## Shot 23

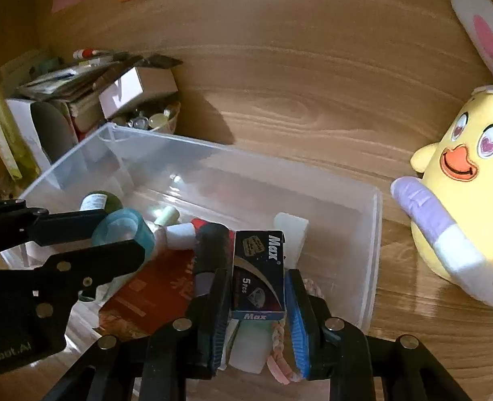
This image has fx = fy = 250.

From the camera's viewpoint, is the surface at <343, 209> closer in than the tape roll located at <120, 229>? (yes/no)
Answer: no
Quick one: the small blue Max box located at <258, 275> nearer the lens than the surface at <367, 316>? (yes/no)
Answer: no
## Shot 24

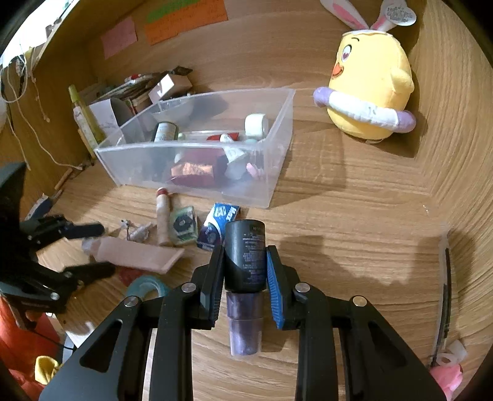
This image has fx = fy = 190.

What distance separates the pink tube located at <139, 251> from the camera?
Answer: 147 millimeters
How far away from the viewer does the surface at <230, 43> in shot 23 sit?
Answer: 240 millimeters
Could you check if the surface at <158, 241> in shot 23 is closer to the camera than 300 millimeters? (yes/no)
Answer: yes
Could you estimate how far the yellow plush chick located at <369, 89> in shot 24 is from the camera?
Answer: 157 millimeters
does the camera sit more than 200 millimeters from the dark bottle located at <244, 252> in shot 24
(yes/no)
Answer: no
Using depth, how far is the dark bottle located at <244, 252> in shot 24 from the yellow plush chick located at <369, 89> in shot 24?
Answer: 229 millimeters
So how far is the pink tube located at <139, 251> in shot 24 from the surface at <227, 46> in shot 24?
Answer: 393 millimeters
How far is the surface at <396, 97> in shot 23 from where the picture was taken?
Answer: 213 millimeters
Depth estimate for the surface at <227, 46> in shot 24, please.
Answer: 287 millimeters
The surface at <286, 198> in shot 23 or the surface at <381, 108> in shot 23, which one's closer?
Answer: the surface at <286, 198> in shot 23
